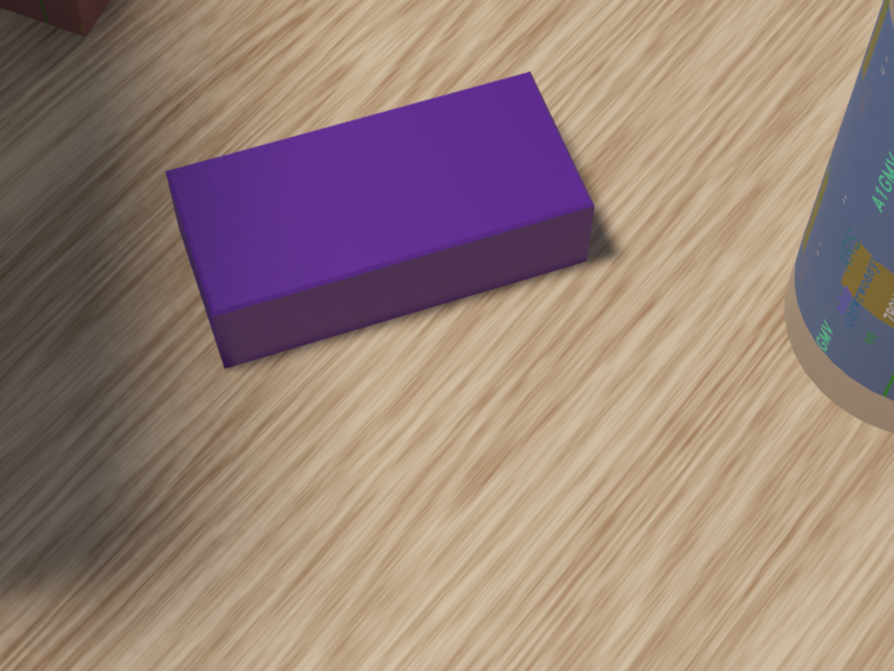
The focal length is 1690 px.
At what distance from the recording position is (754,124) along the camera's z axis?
0.470 m

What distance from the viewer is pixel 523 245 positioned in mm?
428

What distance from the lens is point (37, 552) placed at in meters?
0.404

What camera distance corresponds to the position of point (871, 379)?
1.336ft

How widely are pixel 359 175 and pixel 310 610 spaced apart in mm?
110

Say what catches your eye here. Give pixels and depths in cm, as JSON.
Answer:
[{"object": "block", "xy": [380, 217], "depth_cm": 42.0}]

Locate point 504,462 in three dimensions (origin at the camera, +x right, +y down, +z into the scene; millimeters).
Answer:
(14, 31, 417)

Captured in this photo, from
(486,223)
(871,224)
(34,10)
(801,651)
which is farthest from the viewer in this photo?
(34,10)

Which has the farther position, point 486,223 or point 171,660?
point 486,223

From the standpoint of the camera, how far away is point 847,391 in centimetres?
41.8

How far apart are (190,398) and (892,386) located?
173 mm

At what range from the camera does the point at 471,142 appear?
17.01 inches

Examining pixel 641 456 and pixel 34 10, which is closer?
pixel 641 456

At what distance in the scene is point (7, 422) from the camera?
422 millimetres

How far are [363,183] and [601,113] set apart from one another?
82 millimetres

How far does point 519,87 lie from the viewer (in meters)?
0.441

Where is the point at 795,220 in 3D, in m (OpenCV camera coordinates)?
(0.094, -0.031, 0.454)

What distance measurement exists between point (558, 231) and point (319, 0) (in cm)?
11.6
